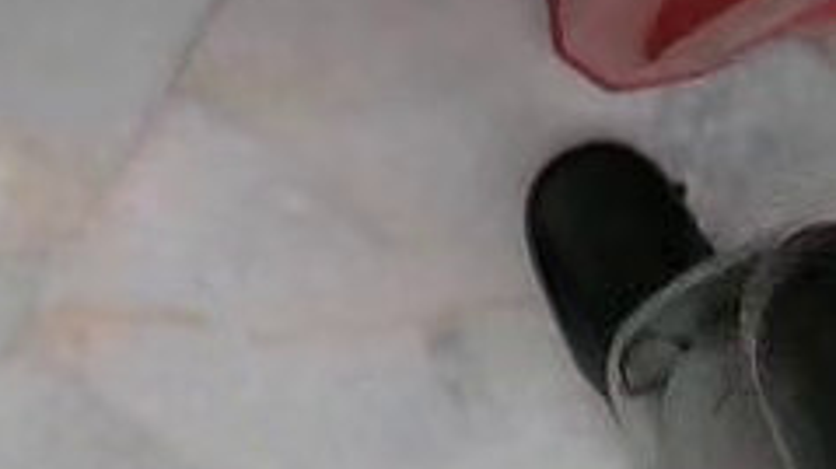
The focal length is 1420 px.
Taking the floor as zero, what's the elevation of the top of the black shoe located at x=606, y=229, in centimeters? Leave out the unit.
4.4
